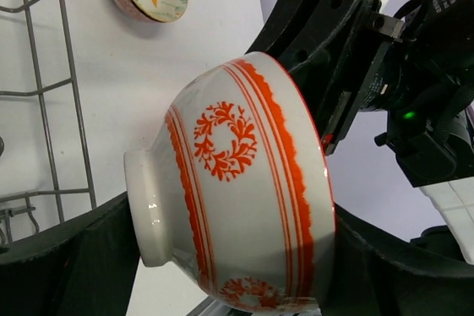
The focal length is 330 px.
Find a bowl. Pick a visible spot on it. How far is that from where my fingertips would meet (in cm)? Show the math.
Where the fingertips would meet: at (226, 194), depth ≈ 14.9 cm
Bowl: at (230, 197), depth ≈ 10.3 cm
Ahead = object depth - fingertip depth = 10.3 - 14.9 = -4.6 cm
Right of the fingertips ≈ 0.3 cm
Down from the fingertips ≈ -0.5 cm
Distance = √(ahead² + right² + down²) = √((-4.6)² + 0.3² + (-0.5)²) = 4.6 cm
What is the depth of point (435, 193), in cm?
30.7
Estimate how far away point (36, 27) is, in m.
0.363
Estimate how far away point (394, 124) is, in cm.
27.1
